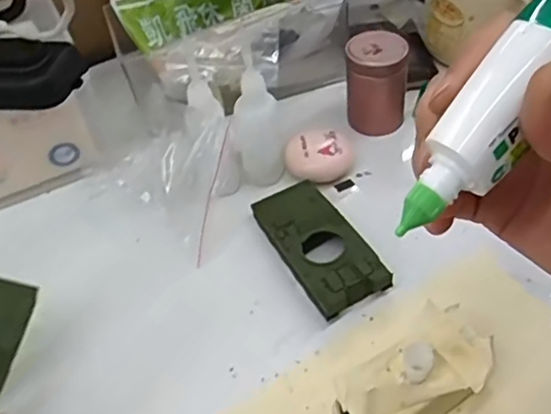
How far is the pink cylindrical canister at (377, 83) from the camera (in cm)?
45.1
